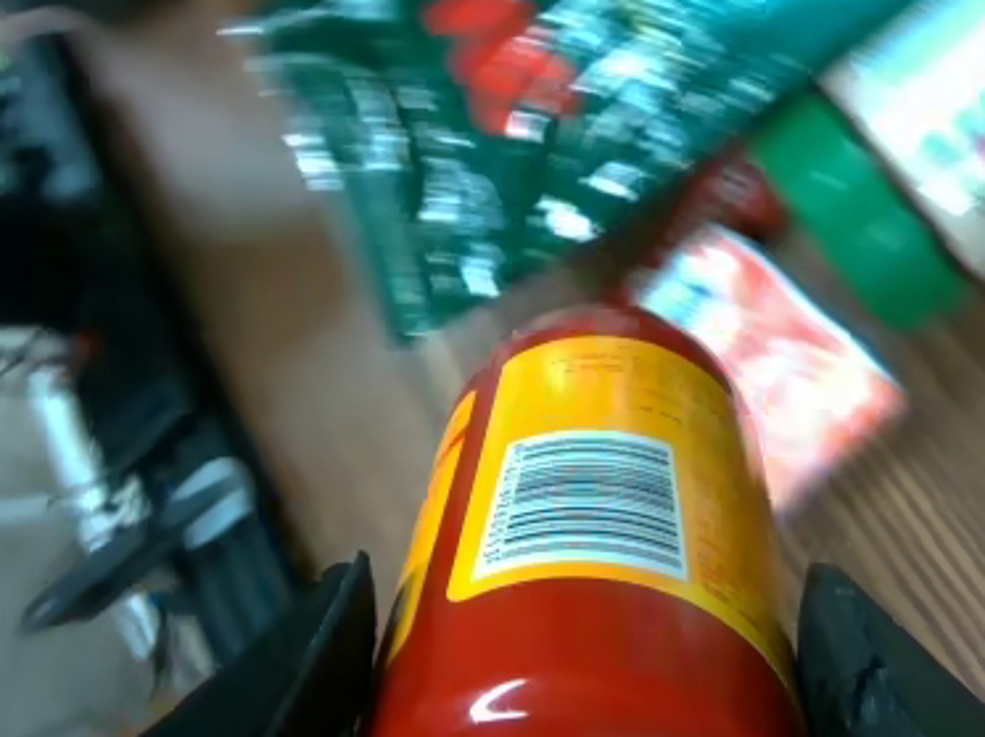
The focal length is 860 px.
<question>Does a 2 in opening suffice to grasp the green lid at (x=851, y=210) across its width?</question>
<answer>yes</answer>
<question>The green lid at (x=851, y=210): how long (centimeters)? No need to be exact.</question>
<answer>about 7 cm</answer>
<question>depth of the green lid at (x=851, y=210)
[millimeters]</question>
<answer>about 209 mm</answer>
